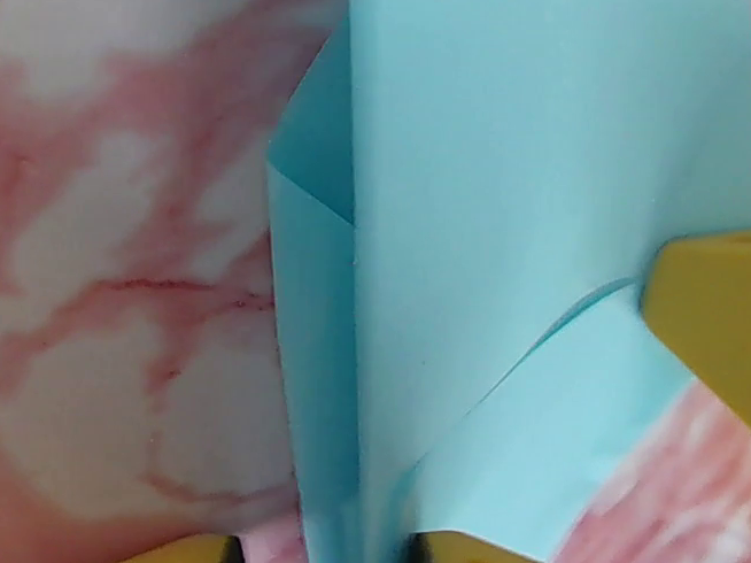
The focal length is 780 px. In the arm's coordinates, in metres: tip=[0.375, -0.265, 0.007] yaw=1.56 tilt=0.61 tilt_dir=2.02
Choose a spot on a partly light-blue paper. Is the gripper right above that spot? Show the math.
Partly light-blue paper: at (539, 101)
Where the gripper would land: (262, 524)
Gap right in the picture ≈ 0.040 m
Gap up in the picture ≈ 0.052 m
Picture right, in the arm's axes = (cos(yaw), sin(yaw)) = (cos(1.56), sin(1.56)) = (0.011, 1.000)
Picture up, in the arm's axes = (-sin(yaw), cos(yaw)) = (-1.000, 0.011)
Move = gap right × picture right + gap up × picture up = 0.040 × (0.011, 1.000) + 0.052 × (-1.000, 0.011) = (-0.052, 0.041) m
Target = tip + move = (0.375, -0.265) + (-0.052, 0.041) = (0.323, -0.224) m
Distance to move = √((-0.052)² + 0.041²) = 0.066 m
Lined up (within 0.02 m)? 0.066 ≥ 0.02, so no
